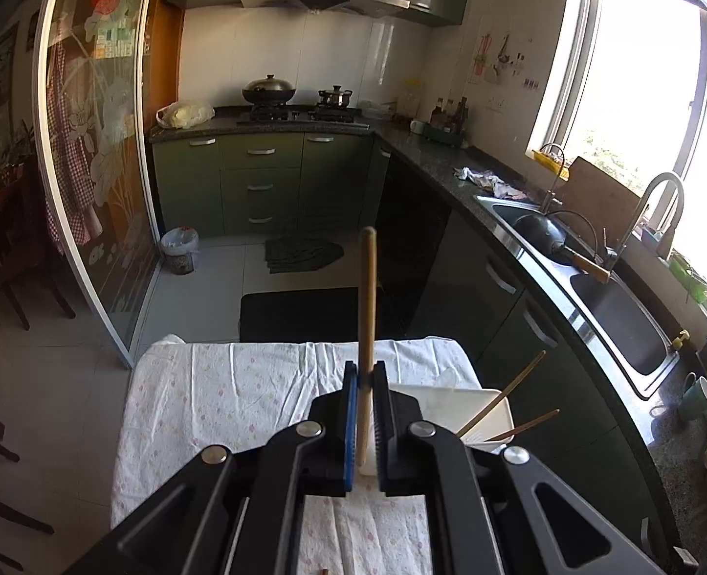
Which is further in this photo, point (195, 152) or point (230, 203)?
point (230, 203)

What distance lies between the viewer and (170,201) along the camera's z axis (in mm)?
1528

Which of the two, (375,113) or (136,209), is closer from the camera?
(136,209)

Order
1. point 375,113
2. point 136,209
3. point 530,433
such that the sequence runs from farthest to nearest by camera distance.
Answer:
point 375,113 → point 136,209 → point 530,433

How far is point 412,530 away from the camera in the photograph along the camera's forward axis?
0.291 metres

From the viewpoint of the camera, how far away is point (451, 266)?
99.5cm

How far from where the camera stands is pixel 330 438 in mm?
76

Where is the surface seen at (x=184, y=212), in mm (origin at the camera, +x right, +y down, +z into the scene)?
(-1045, -470, 1606)

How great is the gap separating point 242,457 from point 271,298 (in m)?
1.581

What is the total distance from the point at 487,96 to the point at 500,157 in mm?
408

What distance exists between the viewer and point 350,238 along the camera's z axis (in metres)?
2.086

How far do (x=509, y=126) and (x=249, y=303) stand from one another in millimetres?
1679

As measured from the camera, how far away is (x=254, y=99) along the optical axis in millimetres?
1448

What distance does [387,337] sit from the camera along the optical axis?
1.430 m

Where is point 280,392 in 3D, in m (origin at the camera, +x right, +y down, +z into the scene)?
(-0.113, 0.159, 0.431)

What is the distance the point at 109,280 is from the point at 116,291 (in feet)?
0.274

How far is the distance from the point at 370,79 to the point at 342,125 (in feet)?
2.155

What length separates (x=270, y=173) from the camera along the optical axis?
63.53 inches

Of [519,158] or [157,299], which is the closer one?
[519,158]

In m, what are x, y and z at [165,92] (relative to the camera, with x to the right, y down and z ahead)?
(-1.201, -1.243, 1.322)

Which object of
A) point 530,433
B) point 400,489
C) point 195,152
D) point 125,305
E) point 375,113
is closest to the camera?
point 400,489

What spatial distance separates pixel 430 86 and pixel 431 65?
0.623ft

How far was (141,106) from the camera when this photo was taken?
41.20 inches
